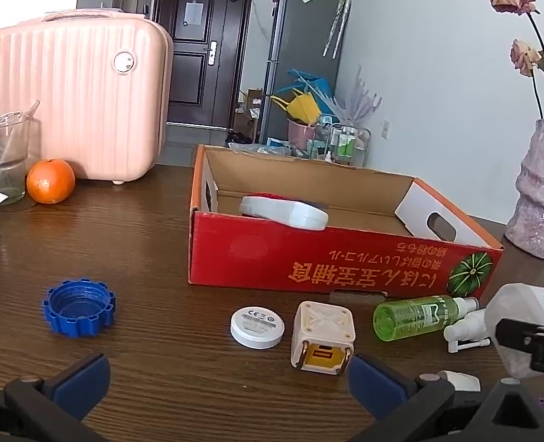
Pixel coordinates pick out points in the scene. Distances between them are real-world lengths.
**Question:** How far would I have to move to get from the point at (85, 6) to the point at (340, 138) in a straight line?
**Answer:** 210.4 centimeters.

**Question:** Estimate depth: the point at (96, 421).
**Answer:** 17.6 centimeters.

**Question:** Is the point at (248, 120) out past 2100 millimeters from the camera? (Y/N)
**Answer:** Y.

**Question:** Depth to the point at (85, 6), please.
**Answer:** 223.1 centimeters.

